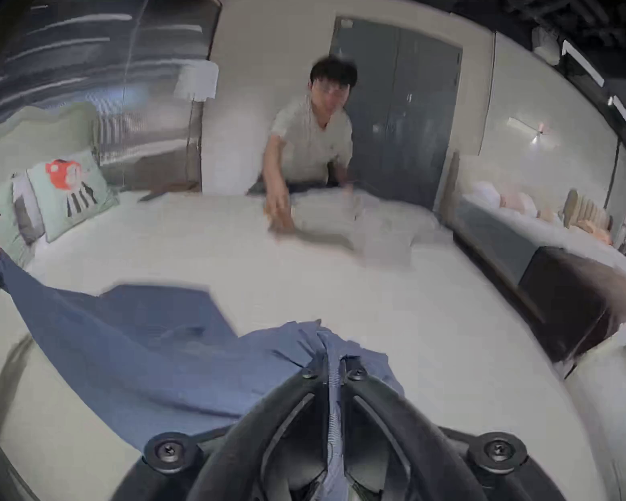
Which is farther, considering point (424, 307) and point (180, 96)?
point (180, 96)

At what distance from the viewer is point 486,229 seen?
151.9 centimetres

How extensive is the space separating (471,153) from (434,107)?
69.4 cm

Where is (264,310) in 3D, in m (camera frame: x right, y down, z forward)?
(-0.077, 0.092, 0.343)

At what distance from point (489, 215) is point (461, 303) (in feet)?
5.45

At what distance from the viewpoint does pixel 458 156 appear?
196.9 cm

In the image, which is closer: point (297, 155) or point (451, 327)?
point (451, 327)

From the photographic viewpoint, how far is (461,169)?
1977 millimetres

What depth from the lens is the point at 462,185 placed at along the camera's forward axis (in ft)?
6.61

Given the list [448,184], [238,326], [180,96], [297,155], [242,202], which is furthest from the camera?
[448,184]

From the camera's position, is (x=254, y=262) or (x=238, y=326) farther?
(x=254, y=262)

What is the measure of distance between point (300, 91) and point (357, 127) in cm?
70.3

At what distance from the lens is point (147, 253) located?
0.47 meters

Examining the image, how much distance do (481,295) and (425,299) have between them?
15.9cm

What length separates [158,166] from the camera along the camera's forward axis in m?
1.73

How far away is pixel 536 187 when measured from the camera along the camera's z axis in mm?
1844

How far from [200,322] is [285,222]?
0.40 meters

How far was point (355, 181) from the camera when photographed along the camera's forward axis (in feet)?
7.87

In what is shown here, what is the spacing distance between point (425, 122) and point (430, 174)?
0.60 m

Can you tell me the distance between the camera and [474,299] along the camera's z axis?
0.39m

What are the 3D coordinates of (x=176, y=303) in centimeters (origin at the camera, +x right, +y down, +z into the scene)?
(-20.8, 7.5, 30.1)

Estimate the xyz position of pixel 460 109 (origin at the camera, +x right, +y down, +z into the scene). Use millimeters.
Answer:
(1572, -1611, 1860)

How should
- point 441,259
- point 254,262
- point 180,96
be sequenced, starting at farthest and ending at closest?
point 180,96 > point 441,259 > point 254,262
